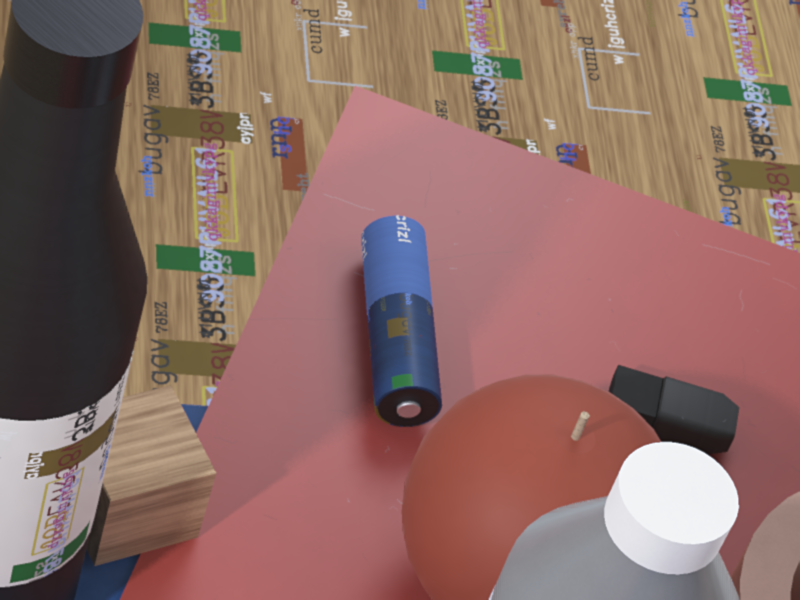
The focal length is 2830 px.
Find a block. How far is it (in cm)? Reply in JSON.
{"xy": [151, 480], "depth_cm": 80.6}
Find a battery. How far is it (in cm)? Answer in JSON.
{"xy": [400, 322], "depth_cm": 88.2}
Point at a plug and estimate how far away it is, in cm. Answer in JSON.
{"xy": [679, 409], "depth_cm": 89.4}
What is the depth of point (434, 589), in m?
0.809
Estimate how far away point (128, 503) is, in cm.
80.4
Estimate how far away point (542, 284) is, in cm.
93.3
